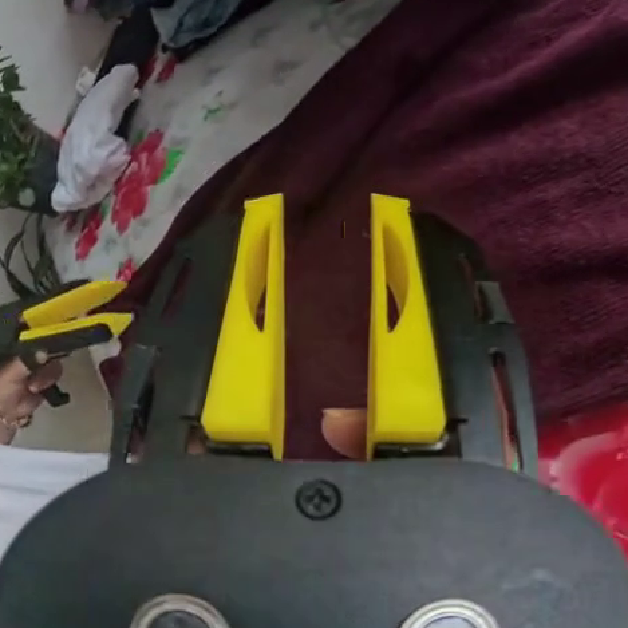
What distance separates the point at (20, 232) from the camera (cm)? 115.1
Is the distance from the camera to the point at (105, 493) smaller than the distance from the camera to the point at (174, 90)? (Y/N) Y.
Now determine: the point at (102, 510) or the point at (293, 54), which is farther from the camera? point at (293, 54)
